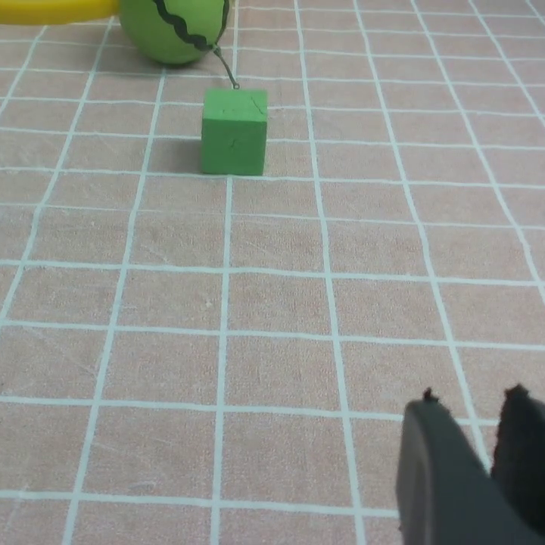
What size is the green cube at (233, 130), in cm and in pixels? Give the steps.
Real span: about 4.8 cm
Endpoints: (232, 175), (235, 90)
Span in the image = sqrt((235 - 232)^2 + (175 - 90)^2) = 85 px
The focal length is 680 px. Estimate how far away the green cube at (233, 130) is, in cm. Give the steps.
Depth = focal length * real span / span in the image = 680 * 4.8 / 85 = 38.4 cm
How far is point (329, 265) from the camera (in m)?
0.330
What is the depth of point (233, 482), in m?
0.244
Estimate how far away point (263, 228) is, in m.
0.350
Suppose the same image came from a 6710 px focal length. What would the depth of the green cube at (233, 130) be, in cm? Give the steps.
Depth = focal length * real span / span in the image = 6710 * 4.8 / 85 = 378.9 cm
